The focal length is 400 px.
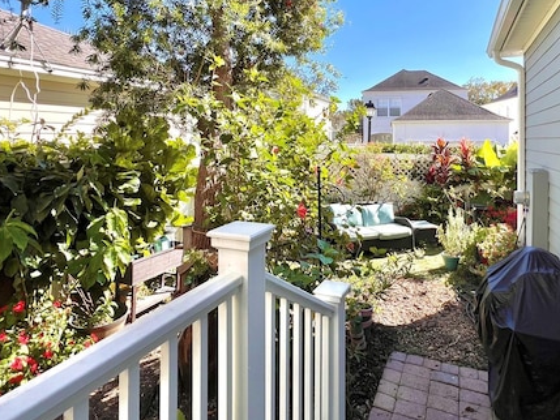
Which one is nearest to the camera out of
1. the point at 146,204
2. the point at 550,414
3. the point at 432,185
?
the point at 146,204

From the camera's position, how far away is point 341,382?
93.8 inches

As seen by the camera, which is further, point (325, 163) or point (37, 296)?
point (325, 163)

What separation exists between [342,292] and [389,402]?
3.93 feet

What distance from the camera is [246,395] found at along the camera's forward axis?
1373 millimetres

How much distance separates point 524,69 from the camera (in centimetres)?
477

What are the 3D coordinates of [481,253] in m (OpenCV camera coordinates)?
(2.81, 0.61, 5.24)

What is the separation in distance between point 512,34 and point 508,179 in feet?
13.3

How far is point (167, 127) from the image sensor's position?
7.23 feet

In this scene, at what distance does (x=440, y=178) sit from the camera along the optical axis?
831cm

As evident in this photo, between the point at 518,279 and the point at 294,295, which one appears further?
the point at 518,279

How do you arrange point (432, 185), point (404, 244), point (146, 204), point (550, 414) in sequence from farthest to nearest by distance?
point (432, 185) > point (404, 244) > point (550, 414) > point (146, 204)

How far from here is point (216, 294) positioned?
1.22m

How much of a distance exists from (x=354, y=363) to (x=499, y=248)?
8.63 feet

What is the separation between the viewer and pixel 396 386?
122 inches

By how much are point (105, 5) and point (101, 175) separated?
200 cm

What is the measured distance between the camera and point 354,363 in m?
3.37

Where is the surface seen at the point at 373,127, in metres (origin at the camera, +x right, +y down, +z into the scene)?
(6.88, -6.01, 28.14)

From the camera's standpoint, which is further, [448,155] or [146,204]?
[448,155]

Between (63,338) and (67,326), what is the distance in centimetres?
22

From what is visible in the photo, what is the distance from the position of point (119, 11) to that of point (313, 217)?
6.69 ft

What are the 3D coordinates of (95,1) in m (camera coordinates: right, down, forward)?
(-1.30, -1.50, 3.05)

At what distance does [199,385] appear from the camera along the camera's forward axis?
1.21m
